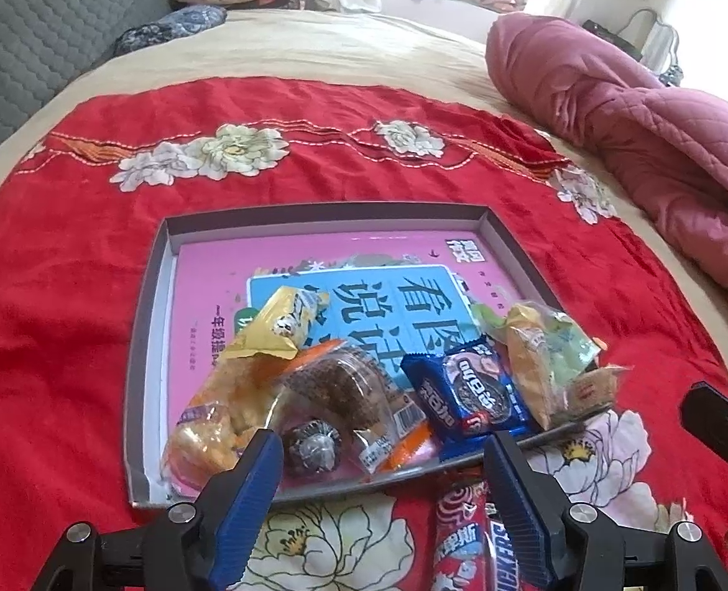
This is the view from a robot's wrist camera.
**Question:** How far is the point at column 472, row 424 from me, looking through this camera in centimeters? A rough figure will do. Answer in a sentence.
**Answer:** The z-distance from the camera to the point at column 472, row 424 is 20 centimeters.

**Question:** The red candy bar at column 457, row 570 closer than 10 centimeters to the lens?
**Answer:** No

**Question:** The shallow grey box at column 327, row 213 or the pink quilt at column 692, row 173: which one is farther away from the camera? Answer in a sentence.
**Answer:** Comparing the shallow grey box at column 327, row 213 with the pink quilt at column 692, row 173, the object at greater depth is the pink quilt.

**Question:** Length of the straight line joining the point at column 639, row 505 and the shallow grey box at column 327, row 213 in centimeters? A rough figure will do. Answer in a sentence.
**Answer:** The vector from the point at column 639, row 505 to the shallow grey box at column 327, row 213 has a length of 34 centimeters.

